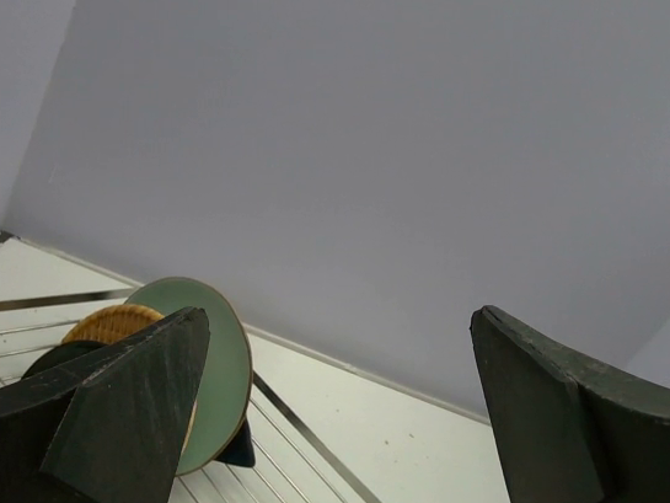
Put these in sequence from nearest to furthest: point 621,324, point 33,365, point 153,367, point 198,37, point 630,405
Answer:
point 630,405 → point 153,367 → point 33,365 → point 198,37 → point 621,324

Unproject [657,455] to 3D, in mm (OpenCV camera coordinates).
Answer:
(42, 26, 59)

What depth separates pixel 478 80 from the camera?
0.72 m

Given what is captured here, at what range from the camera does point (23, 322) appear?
59.9cm

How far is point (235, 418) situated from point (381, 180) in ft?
1.50

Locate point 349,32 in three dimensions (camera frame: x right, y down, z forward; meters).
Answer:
(0.021, -0.306, 0.678)

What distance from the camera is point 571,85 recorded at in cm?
73.8

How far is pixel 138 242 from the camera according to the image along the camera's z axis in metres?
0.79

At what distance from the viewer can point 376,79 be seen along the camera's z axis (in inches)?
27.94

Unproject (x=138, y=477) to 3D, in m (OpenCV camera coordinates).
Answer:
(-0.042, 0.049, 0.104)

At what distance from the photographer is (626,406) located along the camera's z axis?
6.9 centimetres

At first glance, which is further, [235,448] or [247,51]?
[247,51]

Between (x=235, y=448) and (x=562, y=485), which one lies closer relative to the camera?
(x=562, y=485)

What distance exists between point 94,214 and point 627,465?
81.5cm

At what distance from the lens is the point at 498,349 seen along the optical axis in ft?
0.41

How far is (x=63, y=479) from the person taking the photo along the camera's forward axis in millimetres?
78

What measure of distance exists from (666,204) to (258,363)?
78.5 cm

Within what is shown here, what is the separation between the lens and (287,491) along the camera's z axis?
580mm

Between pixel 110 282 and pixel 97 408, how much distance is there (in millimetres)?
744

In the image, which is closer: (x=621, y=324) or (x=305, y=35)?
(x=305, y=35)

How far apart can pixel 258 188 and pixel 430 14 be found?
0.36 meters

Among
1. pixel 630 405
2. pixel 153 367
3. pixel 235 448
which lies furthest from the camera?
pixel 235 448

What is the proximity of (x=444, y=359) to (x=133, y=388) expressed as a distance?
2.995 ft
